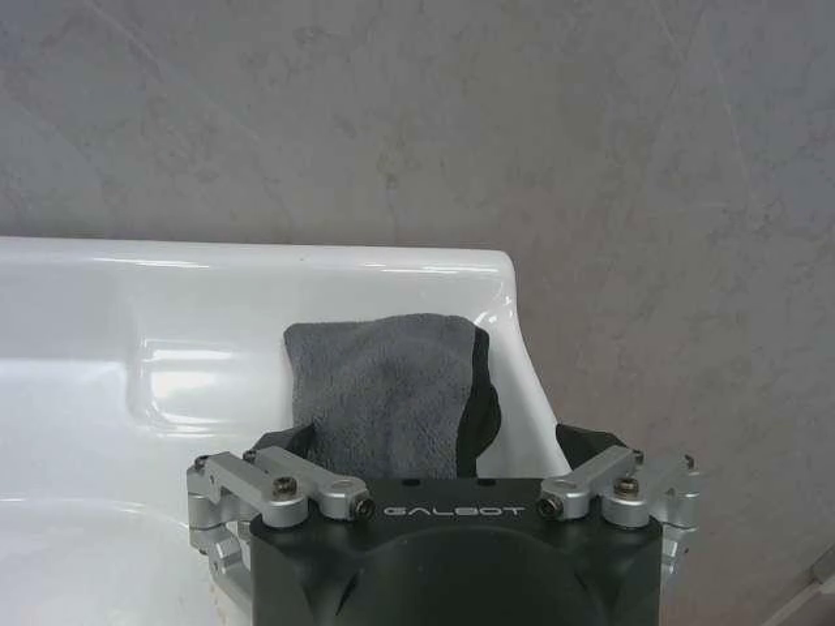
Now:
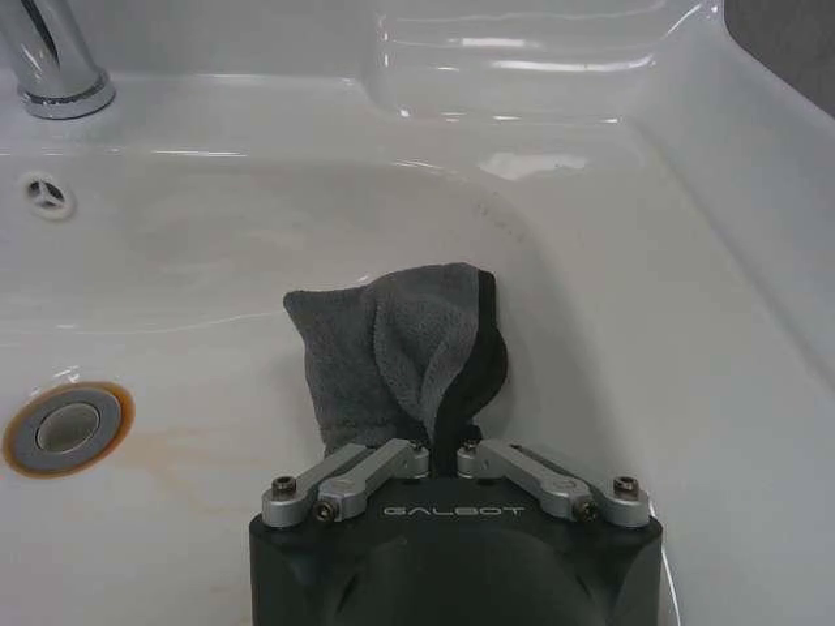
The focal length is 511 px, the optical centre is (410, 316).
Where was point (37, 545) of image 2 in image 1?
out of view
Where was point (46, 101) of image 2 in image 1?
out of view
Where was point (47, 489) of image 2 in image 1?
out of view
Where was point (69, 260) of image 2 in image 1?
out of view
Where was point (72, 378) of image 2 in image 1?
out of view
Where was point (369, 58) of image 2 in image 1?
[133, 360]
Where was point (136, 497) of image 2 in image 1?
out of view
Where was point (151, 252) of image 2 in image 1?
out of view
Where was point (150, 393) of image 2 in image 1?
out of view
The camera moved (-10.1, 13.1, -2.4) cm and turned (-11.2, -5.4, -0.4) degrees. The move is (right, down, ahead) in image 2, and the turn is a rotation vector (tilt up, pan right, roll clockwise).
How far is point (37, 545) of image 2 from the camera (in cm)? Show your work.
Match in image 1: out of view, so can't triangulate
Depth by eye ≈ 26.0 cm
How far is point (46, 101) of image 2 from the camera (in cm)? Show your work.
Match in image 1: out of view, so can't triangulate
Depth by eye ≈ 28.1 cm
